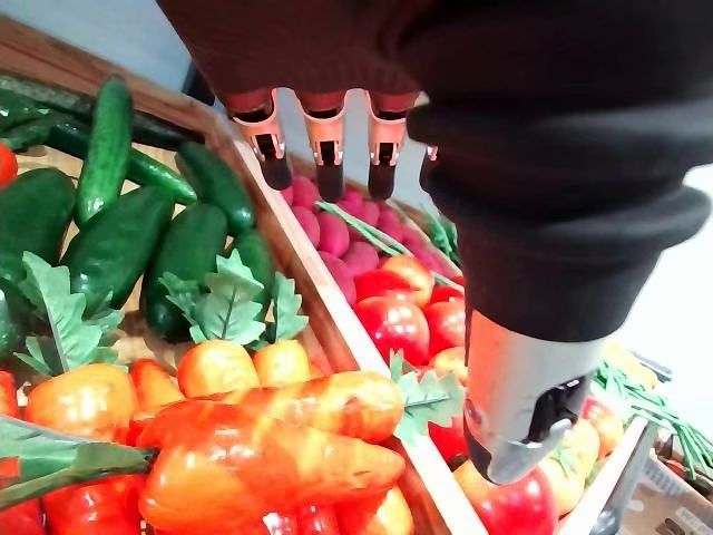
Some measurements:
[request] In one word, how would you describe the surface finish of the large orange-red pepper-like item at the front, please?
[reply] Glossy
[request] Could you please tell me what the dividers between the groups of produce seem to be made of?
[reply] Wood, it seems
[request] Camera distance of the spot at column 267, row 445 in centimetres? Format: JSON
[reply] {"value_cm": 10}
[request] What depth would a depth sensor at the camera report for pixel column 294, row 74 in centimetres? Format: JSON
[reply] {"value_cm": 8}
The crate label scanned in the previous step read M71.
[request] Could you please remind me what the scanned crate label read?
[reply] It read M71
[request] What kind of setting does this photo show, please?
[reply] A produce display with divided crates
